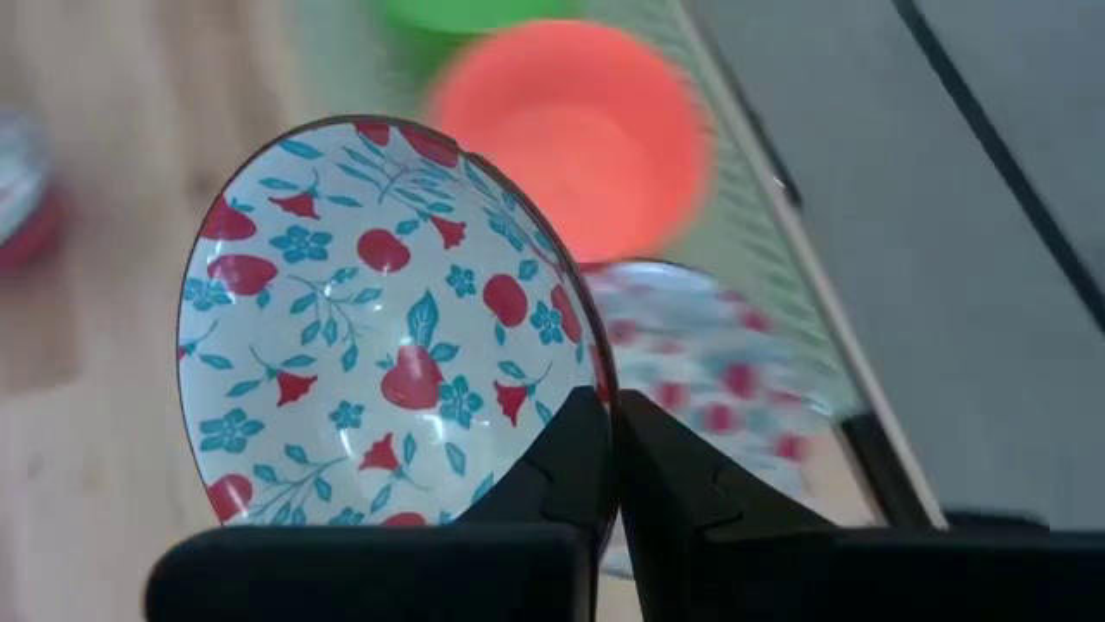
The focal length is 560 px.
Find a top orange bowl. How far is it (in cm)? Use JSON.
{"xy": [558, 97], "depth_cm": 26.3}
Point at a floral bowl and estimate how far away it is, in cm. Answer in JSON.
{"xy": [389, 334], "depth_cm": 15.9}
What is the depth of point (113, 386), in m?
0.370
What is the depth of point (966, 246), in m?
1.459
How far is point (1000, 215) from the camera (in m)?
1.499
